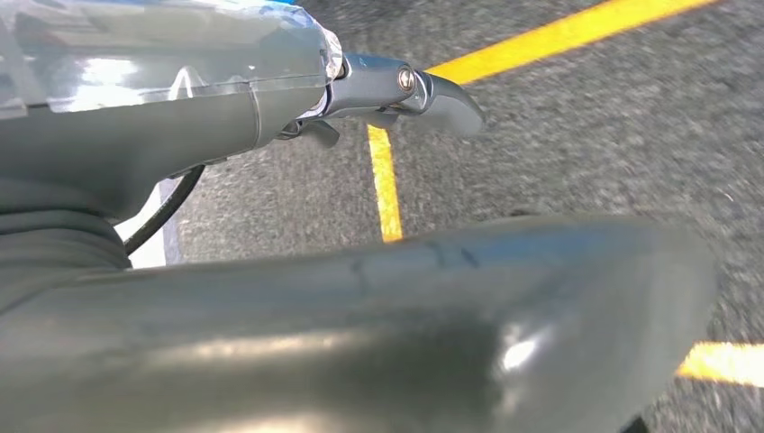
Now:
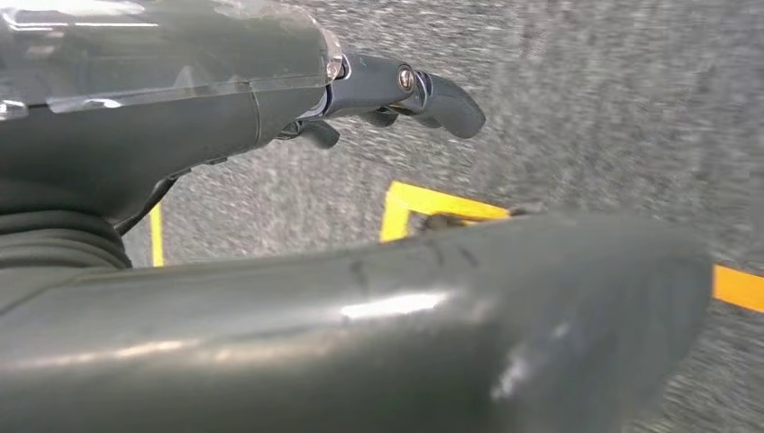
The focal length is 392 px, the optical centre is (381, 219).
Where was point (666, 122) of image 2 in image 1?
[740, 207]
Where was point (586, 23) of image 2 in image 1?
[661, 91]
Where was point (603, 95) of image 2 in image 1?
[670, 167]
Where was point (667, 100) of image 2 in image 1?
[744, 184]
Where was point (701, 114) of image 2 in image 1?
out of view
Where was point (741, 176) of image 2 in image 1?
out of view
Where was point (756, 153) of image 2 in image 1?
out of view
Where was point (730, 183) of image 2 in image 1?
out of view
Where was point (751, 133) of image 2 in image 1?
out of view
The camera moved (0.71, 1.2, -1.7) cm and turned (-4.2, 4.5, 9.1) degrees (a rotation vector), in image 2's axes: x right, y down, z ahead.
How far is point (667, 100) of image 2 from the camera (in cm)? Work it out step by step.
Same point in image 1: (744, 184)
Lens distortion: small
With the camera's turn undone = (744, 184) rotated by (4.2, -4.5, -9.1) degrees = (684, 106)
Disparity in x = 684 - 667 = 17 px
Pixels from centre = 684 - 381 = 303 px
Depth = (focal length · move right - pixels from centre · move ahead) / disparity = (392 · 0.71 - 303 · (-1.7)) / 17 = (278.32 - (-515.1)) / 17 = 793.42 / 17 = 46.7 cm
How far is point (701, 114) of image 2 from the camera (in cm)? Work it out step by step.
Same point in image 1: out of view, so can't triangulate
Estimated depth ≈ 45.1 cm
